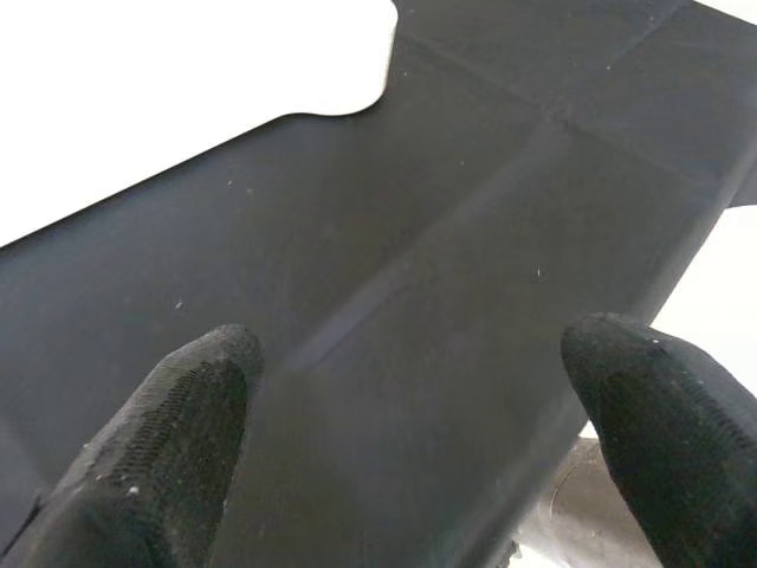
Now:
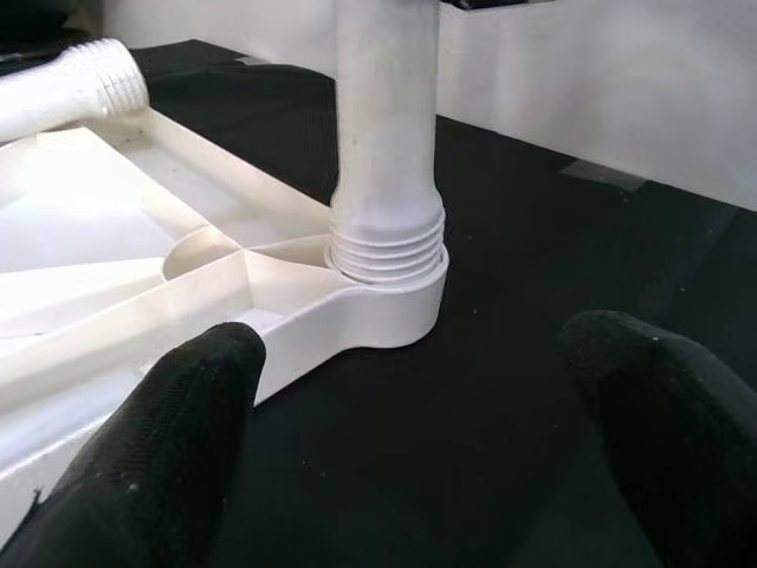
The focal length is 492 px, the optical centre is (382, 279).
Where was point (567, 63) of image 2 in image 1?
out of view
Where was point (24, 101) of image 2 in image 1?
out of view
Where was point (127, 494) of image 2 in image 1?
on the gripper
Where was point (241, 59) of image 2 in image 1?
out of view
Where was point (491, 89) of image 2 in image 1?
out of view
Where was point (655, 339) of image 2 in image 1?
on the gripper
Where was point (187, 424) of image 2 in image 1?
on the gripper
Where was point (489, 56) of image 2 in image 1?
out of view
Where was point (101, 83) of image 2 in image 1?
out of view
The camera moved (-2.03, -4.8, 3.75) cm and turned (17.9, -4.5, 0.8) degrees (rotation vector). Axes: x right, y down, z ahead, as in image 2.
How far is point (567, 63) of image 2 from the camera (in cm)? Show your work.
In image 1: out of view, so can't triangulate
Depth by eye: about 43.9 cm
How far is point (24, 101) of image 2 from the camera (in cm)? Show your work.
In image 1: out of view, so can't triangulate
Depth by eye: about 32.9 cm
